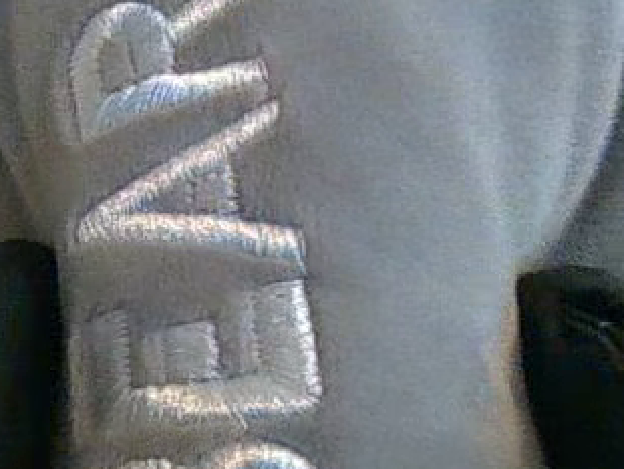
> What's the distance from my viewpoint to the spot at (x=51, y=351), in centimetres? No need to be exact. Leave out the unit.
8
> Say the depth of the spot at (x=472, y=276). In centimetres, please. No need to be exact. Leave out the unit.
8
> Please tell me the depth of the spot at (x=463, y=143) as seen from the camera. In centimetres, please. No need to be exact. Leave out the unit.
8
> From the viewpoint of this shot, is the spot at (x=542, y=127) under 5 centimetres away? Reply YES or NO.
NO.
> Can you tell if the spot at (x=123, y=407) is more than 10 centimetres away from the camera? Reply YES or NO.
NO.
